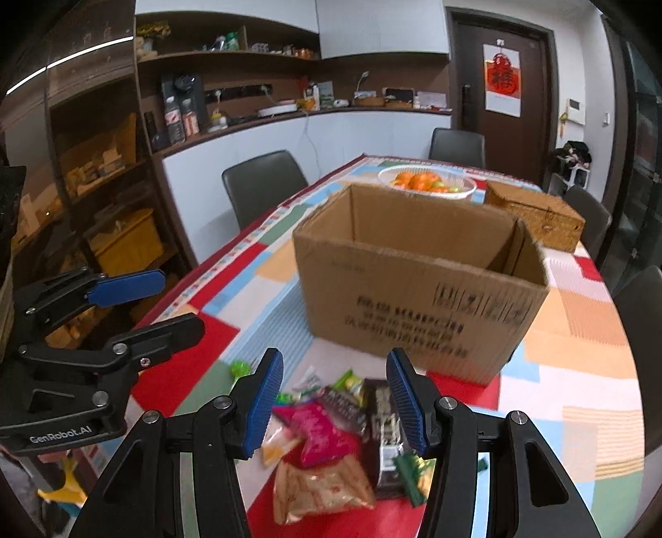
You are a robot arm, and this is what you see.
farther of the green lollipop at <239, 368> and the spot at <455, 119> ... the spot at <455, 119>
the dark packet at <382, 418>-to-spot at <317, 316> depth gap ... 8 centimeters
range to the pink packet at <318, 430> ... 20 centimeters
sensor-to-open cardboard box at <413, 298> distance ... 21 centimeters
further back: the spot at <499, 423> or the spot at <344, 366> ... the spot at <344, 366>
range to the spot at <248, 451> ... 6 centimeters
